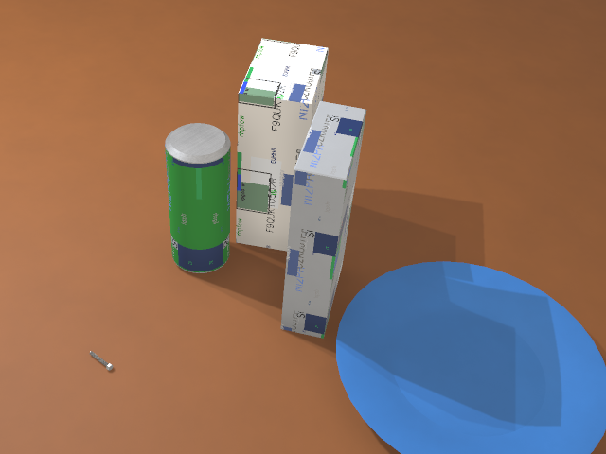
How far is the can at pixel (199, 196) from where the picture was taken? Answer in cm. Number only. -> 60.1
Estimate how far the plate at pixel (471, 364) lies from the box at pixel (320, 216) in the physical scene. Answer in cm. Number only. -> 19.2
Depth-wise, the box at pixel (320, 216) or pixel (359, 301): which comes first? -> box at pixel (320, 216)
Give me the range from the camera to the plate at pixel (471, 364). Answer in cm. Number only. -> 60.8
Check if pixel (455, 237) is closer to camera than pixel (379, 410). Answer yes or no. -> No.
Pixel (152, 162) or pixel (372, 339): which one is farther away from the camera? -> pixel (152, 162)
